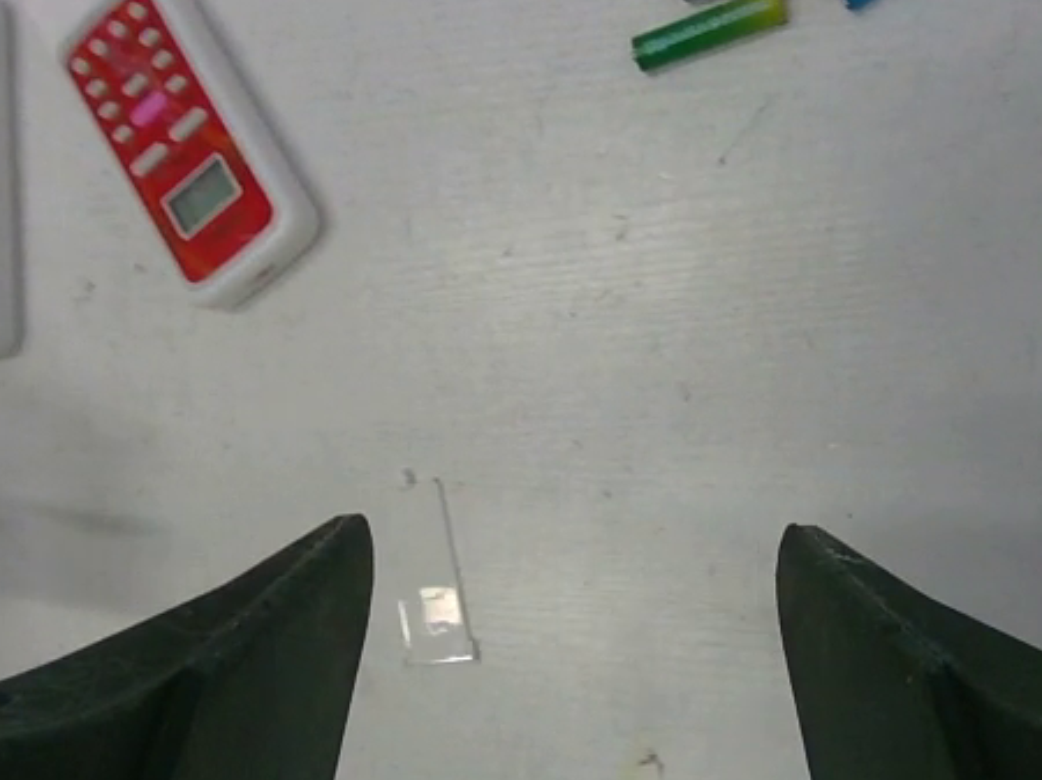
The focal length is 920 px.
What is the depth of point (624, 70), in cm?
26.9
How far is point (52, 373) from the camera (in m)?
0.34
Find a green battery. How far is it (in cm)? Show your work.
Position in the image: (744, 17)
Edge pixels: (636, 55), (786, 2)
Size in the image = sqrt((786 - 636)^2 + (55 - 2)^2) = 159 px
Actual size ≈ 4.3 cm
Depth = focal length * actual size / size in the image = 920 * 4.3 / 159 = 24.9 cm
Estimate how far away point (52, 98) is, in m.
0.33
